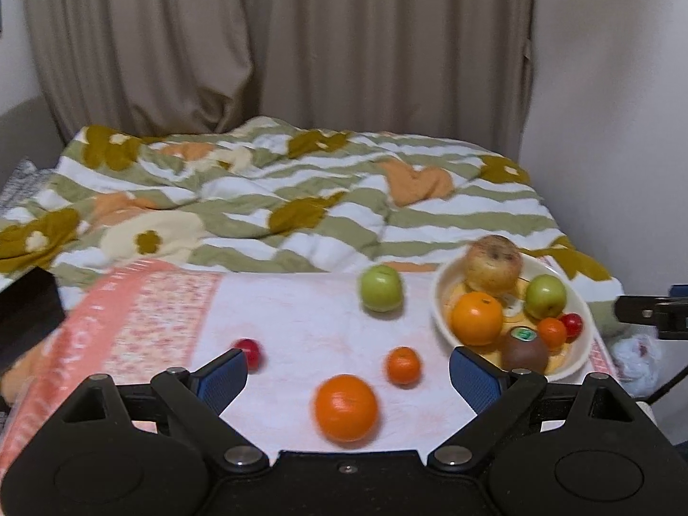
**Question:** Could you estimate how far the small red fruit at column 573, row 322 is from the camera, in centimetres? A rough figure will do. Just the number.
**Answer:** 34

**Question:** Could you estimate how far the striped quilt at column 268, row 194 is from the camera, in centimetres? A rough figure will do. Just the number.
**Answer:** 91

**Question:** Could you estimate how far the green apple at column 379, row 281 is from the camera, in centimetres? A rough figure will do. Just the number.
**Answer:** 38

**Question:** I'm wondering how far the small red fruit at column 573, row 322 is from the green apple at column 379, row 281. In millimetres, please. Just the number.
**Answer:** 228

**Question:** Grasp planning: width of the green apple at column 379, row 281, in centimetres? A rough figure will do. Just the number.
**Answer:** 5

